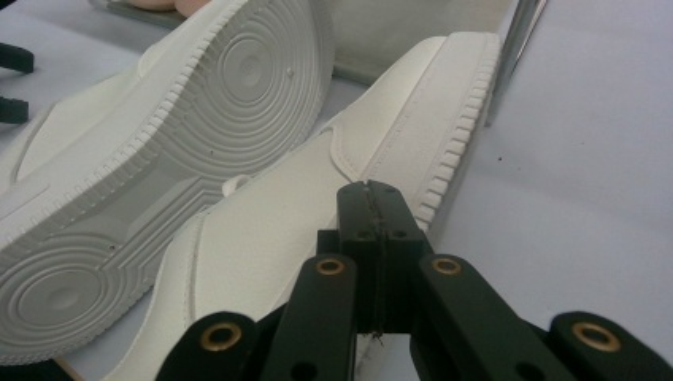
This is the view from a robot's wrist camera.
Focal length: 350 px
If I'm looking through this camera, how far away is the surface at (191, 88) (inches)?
6.9 inches.
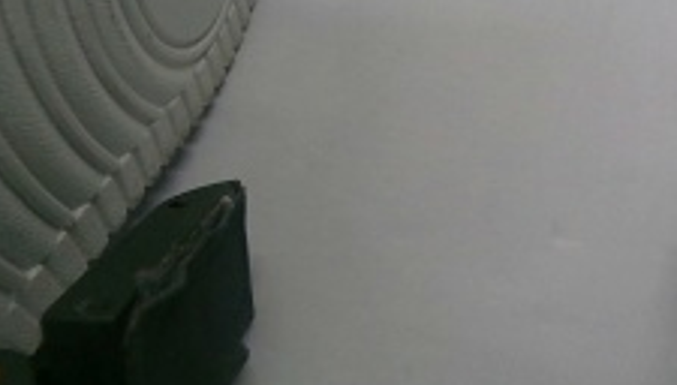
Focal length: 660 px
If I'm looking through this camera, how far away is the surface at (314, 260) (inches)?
4.4 inches.
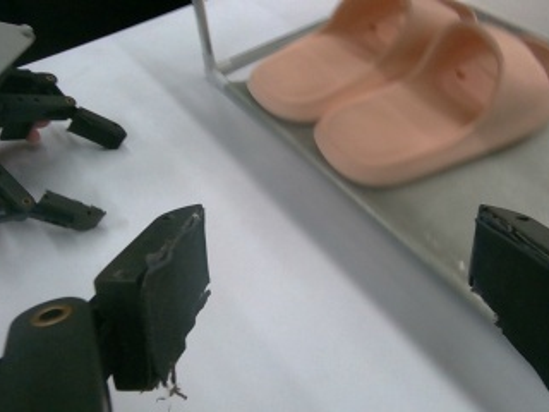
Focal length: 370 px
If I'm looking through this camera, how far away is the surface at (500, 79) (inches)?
10.5 inches.
